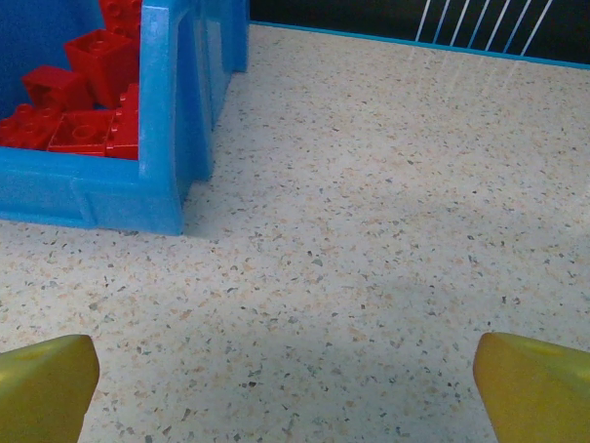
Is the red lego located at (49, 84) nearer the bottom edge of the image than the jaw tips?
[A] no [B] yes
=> [A] no
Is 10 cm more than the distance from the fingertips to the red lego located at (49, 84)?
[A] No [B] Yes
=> [A] No
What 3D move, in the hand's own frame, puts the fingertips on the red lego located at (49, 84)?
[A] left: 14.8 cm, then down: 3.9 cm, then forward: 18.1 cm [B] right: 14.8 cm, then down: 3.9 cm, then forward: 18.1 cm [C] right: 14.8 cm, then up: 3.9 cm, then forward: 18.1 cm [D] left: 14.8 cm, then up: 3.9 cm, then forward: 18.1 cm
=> [D] left: 14.8 cm, then up: 3.9 cm, then forward: 18.1 cm
